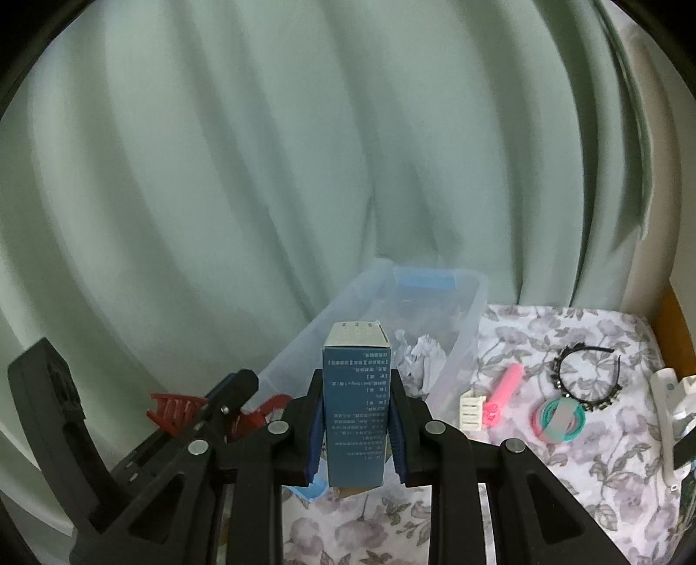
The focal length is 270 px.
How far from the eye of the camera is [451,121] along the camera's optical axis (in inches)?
11.98

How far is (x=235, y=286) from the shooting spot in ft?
1.406

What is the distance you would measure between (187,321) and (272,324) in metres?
0.167

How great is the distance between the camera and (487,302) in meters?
0.492

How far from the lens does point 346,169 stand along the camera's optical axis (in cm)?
42.8

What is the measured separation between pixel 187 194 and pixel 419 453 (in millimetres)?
444

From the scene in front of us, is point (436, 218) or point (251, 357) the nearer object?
point (436, 218)

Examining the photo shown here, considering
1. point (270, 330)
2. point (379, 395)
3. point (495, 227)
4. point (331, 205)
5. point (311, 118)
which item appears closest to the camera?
point (379, 395)

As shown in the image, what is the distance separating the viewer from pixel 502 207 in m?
0.377

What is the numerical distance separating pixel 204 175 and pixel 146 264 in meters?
0.167

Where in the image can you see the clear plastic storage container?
(434,303)

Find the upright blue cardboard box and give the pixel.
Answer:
(354, 413)

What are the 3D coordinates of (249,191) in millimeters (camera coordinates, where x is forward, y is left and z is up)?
(407, 179, 196)

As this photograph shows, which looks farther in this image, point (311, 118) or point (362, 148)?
point (362, 148)

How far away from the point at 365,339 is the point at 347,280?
44.0 cm

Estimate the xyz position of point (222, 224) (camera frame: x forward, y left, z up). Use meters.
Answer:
(0.384, 0.213, 0.132)

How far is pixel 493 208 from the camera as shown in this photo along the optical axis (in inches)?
14.96

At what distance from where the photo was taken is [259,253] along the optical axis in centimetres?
44.5

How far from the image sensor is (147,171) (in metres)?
0.283
